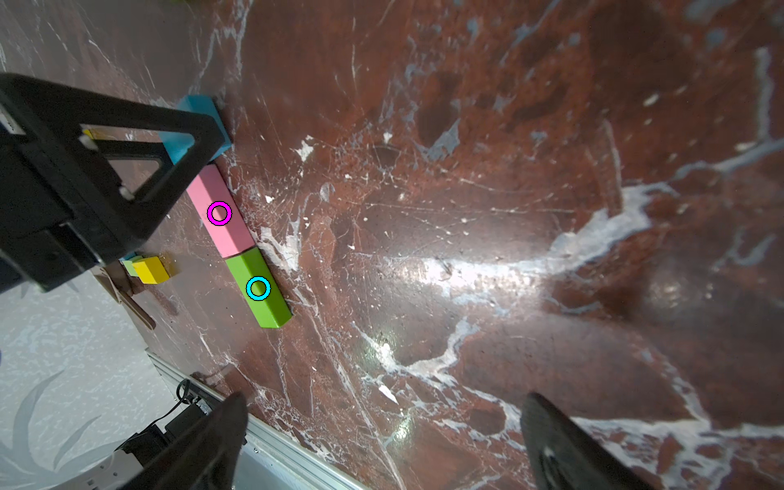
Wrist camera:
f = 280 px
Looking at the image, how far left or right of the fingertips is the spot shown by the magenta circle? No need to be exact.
It comes to 117 mm to the left.
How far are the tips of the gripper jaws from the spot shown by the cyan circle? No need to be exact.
roughly 147 mm
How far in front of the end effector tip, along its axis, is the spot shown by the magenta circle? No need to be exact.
120 mm in the pointing direction.
